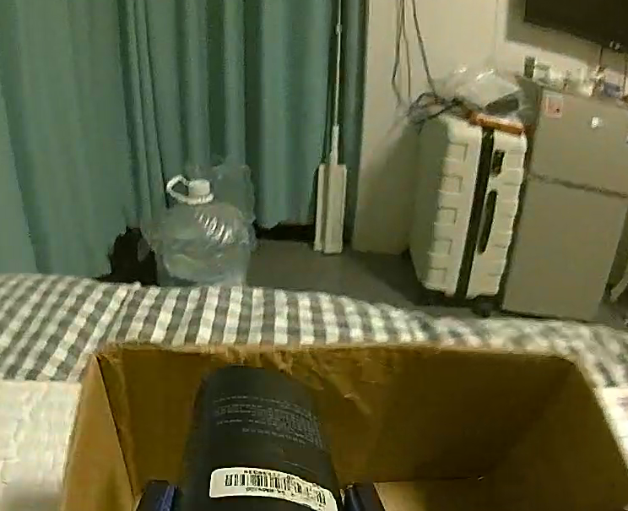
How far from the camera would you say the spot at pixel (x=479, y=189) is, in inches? Approximately 61.2 inches.
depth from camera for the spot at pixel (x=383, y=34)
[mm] Somewhere near 1792 millimeters.
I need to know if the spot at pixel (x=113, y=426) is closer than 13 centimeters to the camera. no
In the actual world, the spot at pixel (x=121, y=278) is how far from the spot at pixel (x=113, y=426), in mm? About 1677 millimeters.
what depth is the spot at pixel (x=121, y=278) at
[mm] I'd estimate 1761 millimeters.
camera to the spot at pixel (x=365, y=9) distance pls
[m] Depth: 1.773 meters.
